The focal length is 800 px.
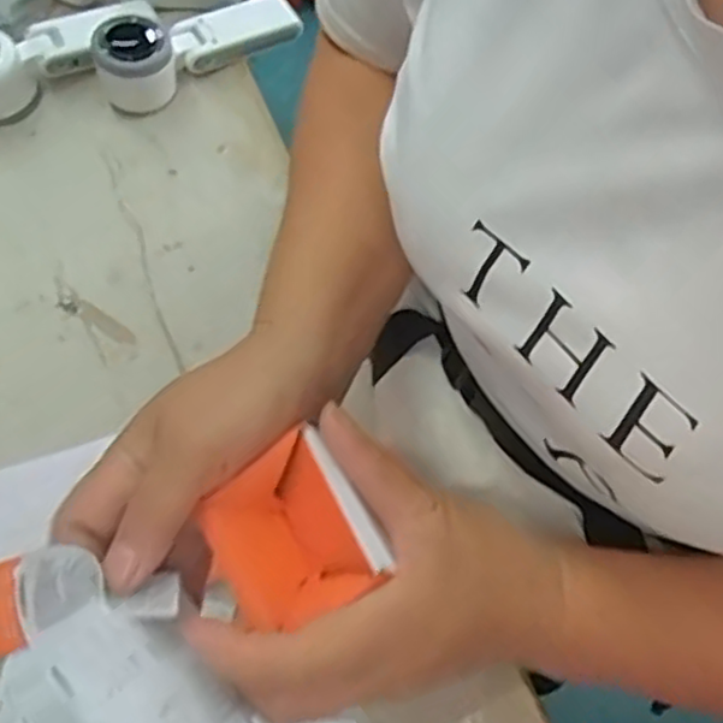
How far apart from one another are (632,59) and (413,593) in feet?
0.632

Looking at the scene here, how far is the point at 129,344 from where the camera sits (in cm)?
58.3

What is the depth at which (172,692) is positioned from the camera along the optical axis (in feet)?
0.908

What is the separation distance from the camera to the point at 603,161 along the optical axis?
208 mm

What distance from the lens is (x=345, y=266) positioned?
0.339 m

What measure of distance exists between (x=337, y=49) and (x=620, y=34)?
0.213 m

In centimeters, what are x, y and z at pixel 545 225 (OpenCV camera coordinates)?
(5.3, -3.9, 22.6)

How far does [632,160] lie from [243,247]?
0.434 meters

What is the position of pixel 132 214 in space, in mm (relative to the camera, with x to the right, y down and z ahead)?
(-171, -112, 610)

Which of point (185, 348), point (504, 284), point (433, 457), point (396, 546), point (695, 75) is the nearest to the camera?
point (695, 75)

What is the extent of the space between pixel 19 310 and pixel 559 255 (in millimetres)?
486

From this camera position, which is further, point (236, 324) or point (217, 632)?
point (236, 324)

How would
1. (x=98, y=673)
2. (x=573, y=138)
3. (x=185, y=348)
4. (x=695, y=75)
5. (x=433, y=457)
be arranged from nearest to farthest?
1. (x=695, y=75)
2. (x=573, y=138)
3. (x=98, y=673)
4. (x=433, y=457)
5. (x=185, y=348)

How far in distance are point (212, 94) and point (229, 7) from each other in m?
0.076

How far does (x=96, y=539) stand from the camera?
0.312 meters

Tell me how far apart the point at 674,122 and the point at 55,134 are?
56.8 centimetres

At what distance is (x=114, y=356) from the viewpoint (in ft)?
1.917

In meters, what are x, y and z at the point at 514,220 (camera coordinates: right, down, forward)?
(0.045, -0.042, 0.233)

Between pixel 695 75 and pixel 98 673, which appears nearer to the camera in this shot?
pixel 695 75

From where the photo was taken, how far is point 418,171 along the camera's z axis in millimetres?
257

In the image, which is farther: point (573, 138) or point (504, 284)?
point (504, 284)

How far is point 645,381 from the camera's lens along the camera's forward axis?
0.709 ft

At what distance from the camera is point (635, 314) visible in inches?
8.40
